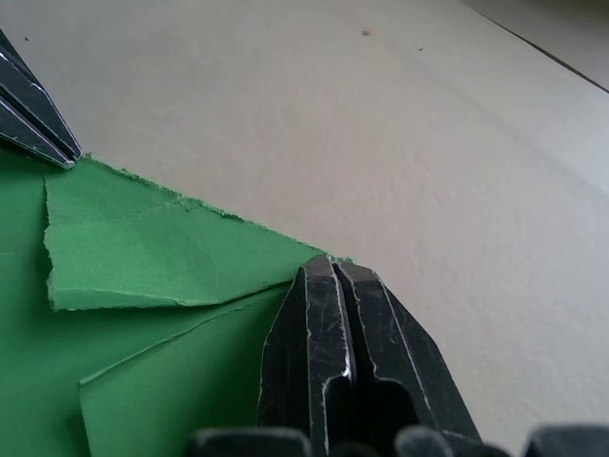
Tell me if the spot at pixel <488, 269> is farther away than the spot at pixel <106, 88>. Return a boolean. False
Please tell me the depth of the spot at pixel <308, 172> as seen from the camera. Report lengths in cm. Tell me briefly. It's about 11.9 cm away.
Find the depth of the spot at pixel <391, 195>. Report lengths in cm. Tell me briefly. 11.8 cm from the camera.
